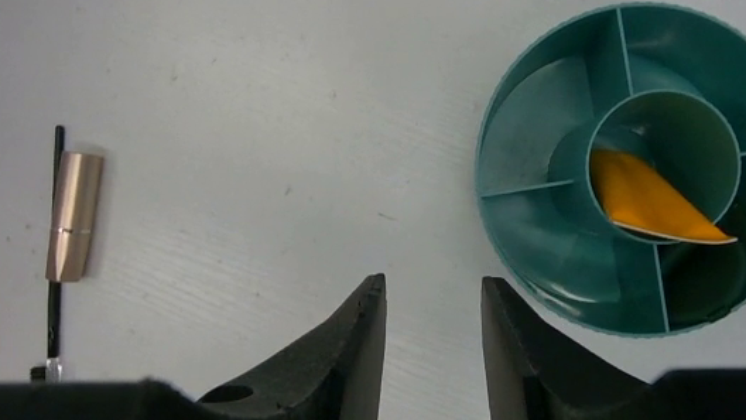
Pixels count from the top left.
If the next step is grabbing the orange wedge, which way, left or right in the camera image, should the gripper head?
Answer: right
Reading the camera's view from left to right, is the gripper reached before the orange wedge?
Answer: yes
